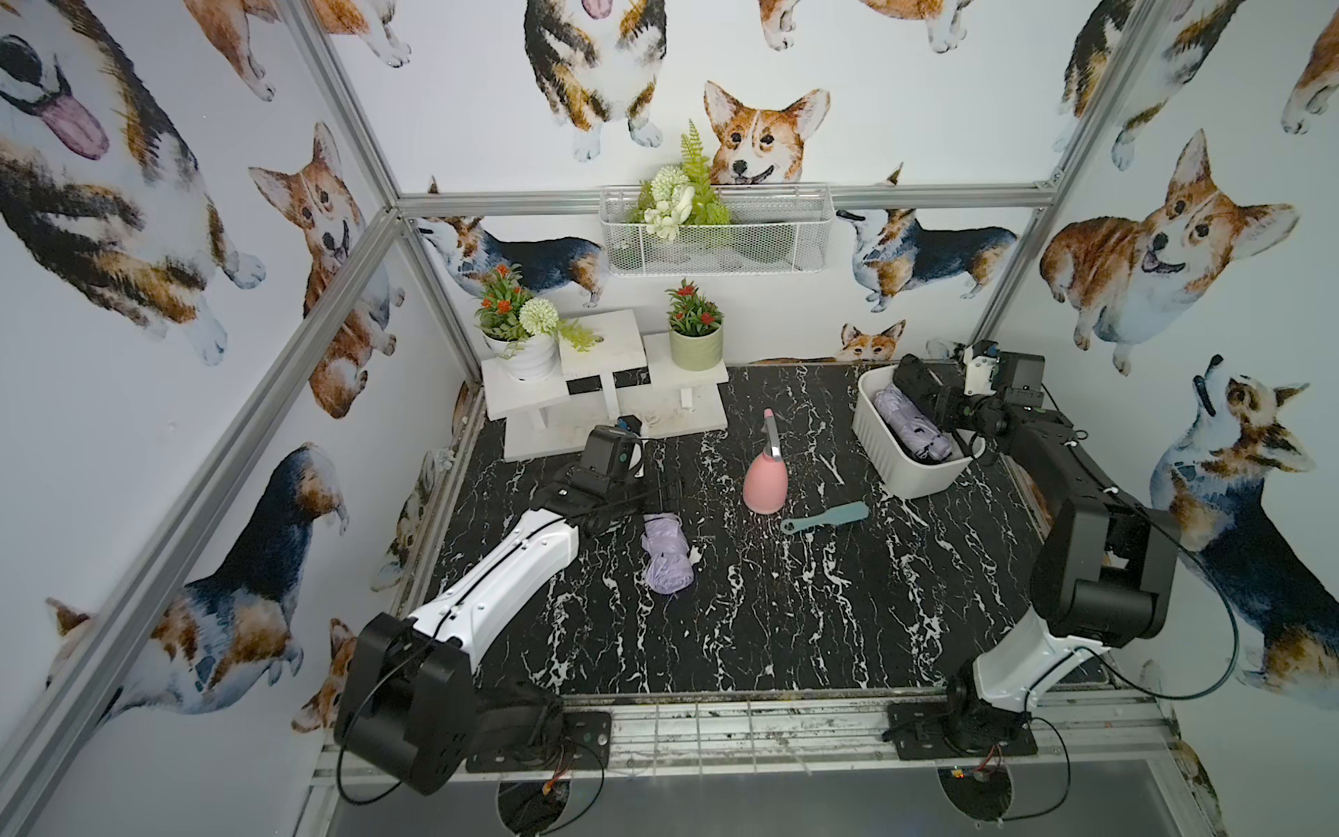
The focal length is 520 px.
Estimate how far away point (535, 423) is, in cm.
110.6
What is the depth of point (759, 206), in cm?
93.8
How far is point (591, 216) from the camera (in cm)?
94.3
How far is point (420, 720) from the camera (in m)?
0.41
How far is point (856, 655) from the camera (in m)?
0.83
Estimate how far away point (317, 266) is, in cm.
76.3
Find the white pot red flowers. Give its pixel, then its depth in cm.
(522, 328), 89.7 cm
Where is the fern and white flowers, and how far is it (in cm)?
(674, 198), 80.7 cm
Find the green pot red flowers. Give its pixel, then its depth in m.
(695, 326), 0.927 m
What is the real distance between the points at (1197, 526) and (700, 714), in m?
0.75
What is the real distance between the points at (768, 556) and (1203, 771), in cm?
64.7
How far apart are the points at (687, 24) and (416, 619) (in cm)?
84.2
